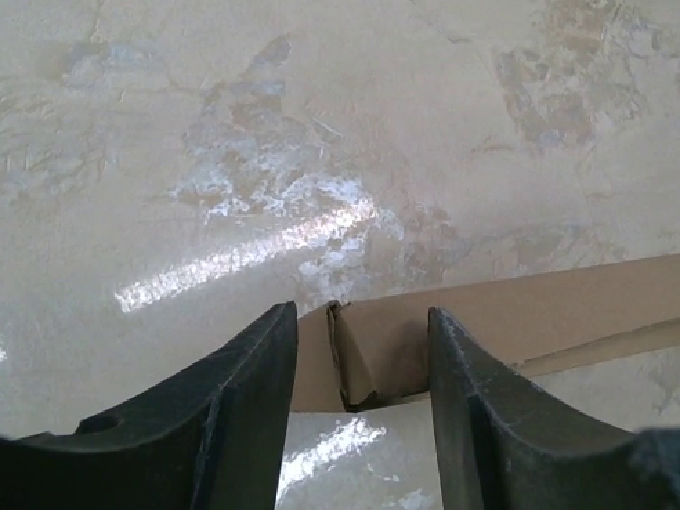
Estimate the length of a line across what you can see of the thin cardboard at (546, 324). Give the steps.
Real size ≈ 3.3 cm
Endpoints: (540, 275), (553, 371)
Size in the image = √((553 - 540)² + (371 - 275)²) = 97 px
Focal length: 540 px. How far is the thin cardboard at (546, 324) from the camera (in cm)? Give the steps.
Distance = focal length × real size / size in the image = 540 × 3.3 / 97 = 18.4 cm
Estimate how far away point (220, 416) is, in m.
0.08
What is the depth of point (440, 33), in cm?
36.3
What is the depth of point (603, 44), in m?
0.43
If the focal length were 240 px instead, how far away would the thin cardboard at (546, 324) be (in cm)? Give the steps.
Distance = focal length × real size / size in the image = 240 × 3.3 / 97 = 8.2 cm
